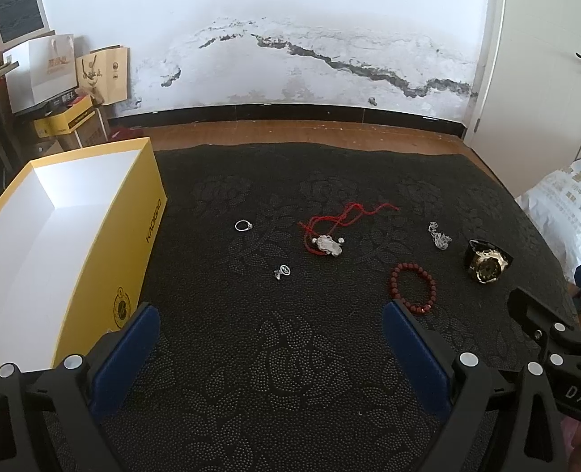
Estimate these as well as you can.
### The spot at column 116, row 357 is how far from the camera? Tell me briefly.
That's 7.0 cm.

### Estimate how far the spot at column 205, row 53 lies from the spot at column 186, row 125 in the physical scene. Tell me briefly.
Close to 47.2 cm.

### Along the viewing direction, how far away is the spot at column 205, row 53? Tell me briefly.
About 122.5 cm from the camera.

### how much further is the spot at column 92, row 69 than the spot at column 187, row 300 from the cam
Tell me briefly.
Around 74.4 cm deeper.

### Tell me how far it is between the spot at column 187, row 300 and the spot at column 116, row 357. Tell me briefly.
Around 21.5 cm.

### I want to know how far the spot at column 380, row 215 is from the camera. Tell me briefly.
Roughly 38.2 cm from the viewpoint.

